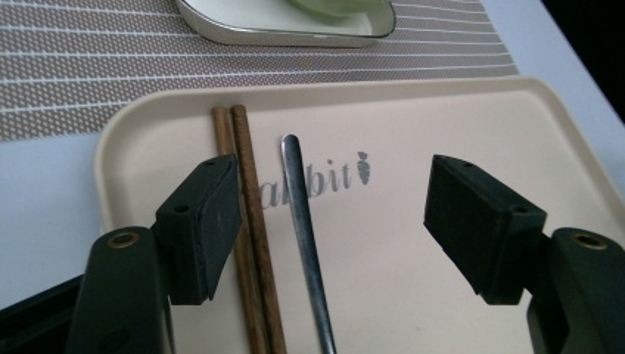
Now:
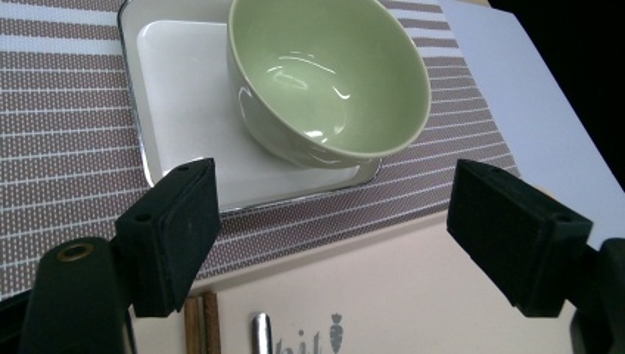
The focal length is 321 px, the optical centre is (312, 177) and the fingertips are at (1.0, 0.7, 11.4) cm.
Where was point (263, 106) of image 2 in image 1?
out of view
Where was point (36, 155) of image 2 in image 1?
out of view
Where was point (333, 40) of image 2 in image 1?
out of view
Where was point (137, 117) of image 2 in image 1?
out of view
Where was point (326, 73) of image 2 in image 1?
out of view
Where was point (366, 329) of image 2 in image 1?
[391, 169]
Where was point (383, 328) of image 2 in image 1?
[408, 171]
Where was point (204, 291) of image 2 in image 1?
[233, 103]
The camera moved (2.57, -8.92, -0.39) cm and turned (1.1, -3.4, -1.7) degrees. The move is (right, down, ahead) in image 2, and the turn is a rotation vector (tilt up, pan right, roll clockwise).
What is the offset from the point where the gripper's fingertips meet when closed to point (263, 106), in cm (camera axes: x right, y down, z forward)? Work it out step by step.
Match in image 1: out of view, so can't triangulate
Estimated depth ≈ 14.2 cm
Right of the camera = (x - centre x) · depth / focal length = (263 - 312) · 14.2 / 321 = -2.2 cm
Down from the camera = (y - centre y) · depth / focal length = (106 - 177) · 14.2 / 321 = -3.1 cm
Offset = (right, down, depth) - fingertips = (-2.2, -3.1, 14.2) - (1.0, 0.7, 11.4) = (-3.2, -3.8, 2.8) cm
Between the fingers? no
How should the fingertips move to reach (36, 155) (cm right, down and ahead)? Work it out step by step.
Match in image 1: out of view, so can't triangulate
Estimated depth ≈ 15.6 cm
Right of the camera ≈ -13.6 cm
Down from the camera ≈ -1.1 cm
Offset = (right, down, depth) - fingertips = (-13.6, -1.1, 15.6) - (1.0, 0.7, 11.4) = (-14.6, -1.8, 4.2) cm
Between the fingers? no
